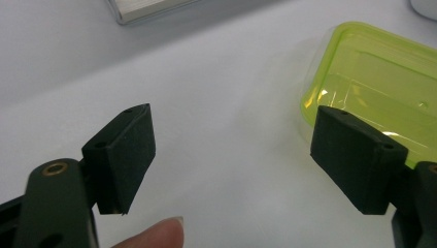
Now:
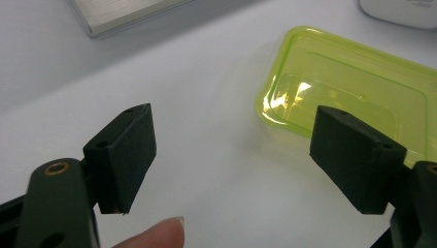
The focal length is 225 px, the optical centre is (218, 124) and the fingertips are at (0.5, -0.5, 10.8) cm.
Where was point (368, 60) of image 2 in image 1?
[428, 62]
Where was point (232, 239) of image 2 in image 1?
out of view
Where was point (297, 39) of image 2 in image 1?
[346, 36]
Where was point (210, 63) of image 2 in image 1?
[244, 58]
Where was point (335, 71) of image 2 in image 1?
[388, 74]
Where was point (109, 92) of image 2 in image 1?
[136, 82]
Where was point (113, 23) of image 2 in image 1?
[145, 10]
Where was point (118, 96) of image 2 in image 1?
[144, 87]
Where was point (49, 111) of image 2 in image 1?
[74, 99]
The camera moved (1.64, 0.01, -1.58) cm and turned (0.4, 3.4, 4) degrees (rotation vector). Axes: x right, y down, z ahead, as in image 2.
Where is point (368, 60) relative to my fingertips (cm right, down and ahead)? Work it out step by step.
In image 1: (428, 62)
Lens distortion: small
Without the rotation = (428, 62) rotated by (-0.4, -3.4, -4) degrees = (400, 53)
Shift in x = 400 - 368 = 32 px
Pixels from centre = 400 - 218 = 182 px
Depth = (focal length × move right - pixels from centre × move ahead) / shift = (225 × 1.64 - 182 × (-1.58)) / 32 = (369 - (-287.56)) / 32 = 656.56 / 32 = 20.5 cm
Right of the camera ≈ 13.8 cm
Down from the camera ≈ -5.9 cm
From the fingertips = (right, down, depth) - fingertips = (13.8, -5.9, 20.5) - (0.5, -0.5, 10.8) = (13.3, -5.4, 9.7) cm
Between the fingers? no
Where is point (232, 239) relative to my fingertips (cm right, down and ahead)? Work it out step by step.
In image 1: out of view, so can't triangulate
Depth ≈ 16.8 cm
Right of the camera = (x - centre x) × depth / focal length = (232 - 218) × 16.8 / 225 = 1.0 cm
Down from the camera = (y - centre y) × depth / focal length = (239 - 124) × 16.8 / 225 = 8.6 cm
From the fingertips = (right, down, depth) - fingertips = (1.0, 8.6, 16.8) - (0.5, -0.5, 10.8) = (0.5, 9.1, 6.0) cm
Between the fingers? no
